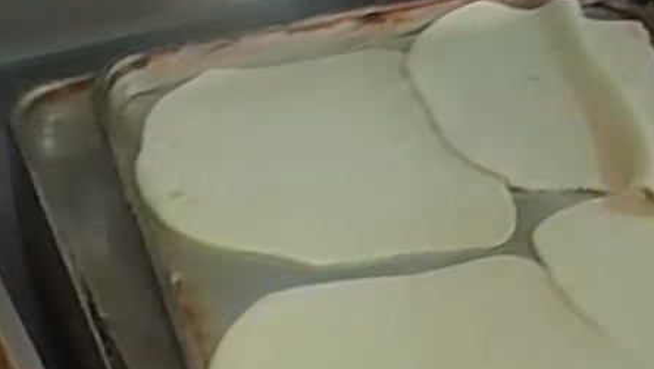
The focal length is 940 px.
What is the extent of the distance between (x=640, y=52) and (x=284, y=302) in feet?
1.029

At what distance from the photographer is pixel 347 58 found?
0.620 metres

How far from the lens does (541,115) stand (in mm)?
584

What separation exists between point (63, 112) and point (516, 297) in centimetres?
29.3

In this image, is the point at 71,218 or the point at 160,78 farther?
the point at 160,78

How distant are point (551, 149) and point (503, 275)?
111 millimetres

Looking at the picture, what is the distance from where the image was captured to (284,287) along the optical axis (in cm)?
48.3

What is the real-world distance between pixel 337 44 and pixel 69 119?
180mm

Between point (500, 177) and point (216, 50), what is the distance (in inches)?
7.77

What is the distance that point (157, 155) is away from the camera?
54.8 centimetres

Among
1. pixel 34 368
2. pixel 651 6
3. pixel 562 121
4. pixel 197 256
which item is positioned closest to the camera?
pixel 34 368

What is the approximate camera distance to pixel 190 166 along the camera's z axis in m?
0.541

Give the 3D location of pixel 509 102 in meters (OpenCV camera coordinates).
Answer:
(0.113, -0.051, 0.591)

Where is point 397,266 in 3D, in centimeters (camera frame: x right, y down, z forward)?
(3.7, 4.3, 49.9)

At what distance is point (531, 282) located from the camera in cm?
48.4

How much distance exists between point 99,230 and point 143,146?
57 mm

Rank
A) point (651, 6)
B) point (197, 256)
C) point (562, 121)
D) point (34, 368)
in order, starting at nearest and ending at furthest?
point (34, 368), point (197, 256), point (562, 121), point (651, 6)

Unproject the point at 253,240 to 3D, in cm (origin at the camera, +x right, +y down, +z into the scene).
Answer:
(-3.9, 3.0, 50.2)

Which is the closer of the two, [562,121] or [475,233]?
[475,233]

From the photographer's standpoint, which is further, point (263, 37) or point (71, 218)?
point (263, 37)

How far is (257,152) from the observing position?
0.549 metres

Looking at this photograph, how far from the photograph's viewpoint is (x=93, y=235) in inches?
20.78

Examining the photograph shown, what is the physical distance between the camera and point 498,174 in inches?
21.63
